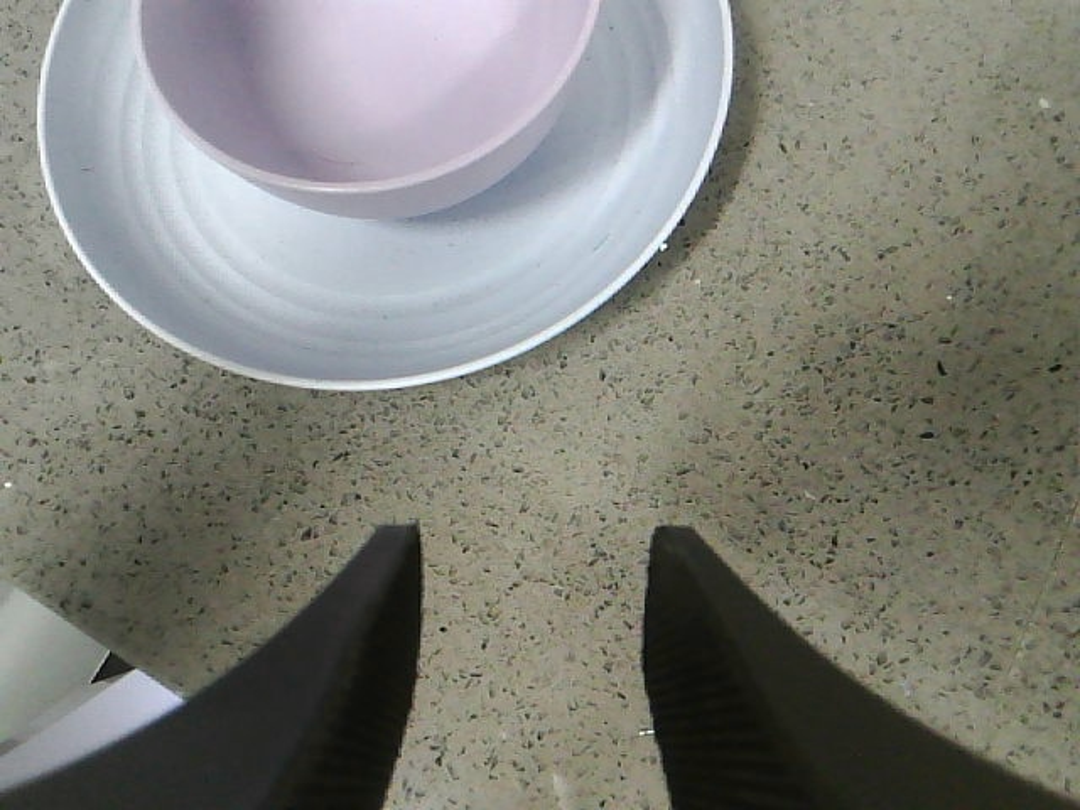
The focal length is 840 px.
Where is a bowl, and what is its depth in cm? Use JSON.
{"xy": [358, 108], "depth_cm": 28.3}
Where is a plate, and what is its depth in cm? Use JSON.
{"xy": [275, 291], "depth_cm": 26.4}
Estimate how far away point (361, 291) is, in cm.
26.3
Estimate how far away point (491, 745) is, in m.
0.23
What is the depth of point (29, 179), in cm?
29.5
